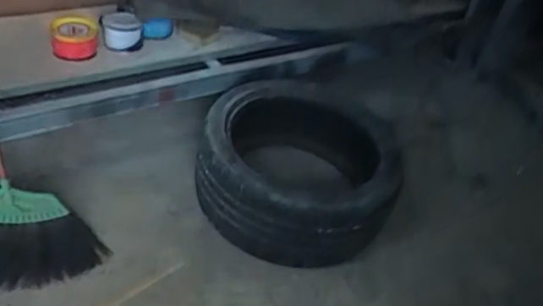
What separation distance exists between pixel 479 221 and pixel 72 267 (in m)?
1.15

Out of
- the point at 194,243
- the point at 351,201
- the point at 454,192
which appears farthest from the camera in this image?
the point at 454,192

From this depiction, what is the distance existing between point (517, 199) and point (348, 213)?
635 millimetres

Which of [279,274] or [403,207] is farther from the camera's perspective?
[403,207]

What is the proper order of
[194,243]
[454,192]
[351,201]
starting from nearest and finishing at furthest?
[351,201] < [194,243] < [454,192]

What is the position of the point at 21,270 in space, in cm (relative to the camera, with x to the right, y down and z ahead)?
(-63.6, 30.0, 139.0)

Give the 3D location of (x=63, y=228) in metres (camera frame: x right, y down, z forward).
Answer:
(-0.554, 0.201, 1.453)

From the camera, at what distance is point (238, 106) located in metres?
1.59

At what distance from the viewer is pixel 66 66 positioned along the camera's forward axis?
152.6cm

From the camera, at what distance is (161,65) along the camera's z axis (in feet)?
5.05

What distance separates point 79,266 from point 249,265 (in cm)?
45.0

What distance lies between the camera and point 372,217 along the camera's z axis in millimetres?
1440

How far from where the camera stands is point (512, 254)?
59.50 inches

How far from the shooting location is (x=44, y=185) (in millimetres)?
1535

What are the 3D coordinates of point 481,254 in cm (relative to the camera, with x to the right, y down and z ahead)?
(59.0, 28.6, 153.3)

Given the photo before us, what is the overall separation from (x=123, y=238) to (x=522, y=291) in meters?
1.10

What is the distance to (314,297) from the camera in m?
1.47

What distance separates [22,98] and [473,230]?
51.30 inches

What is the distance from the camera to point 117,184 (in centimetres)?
153.9

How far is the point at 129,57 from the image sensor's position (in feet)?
5.00

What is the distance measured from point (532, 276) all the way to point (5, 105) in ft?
4.78

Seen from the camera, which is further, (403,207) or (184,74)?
(403,207)
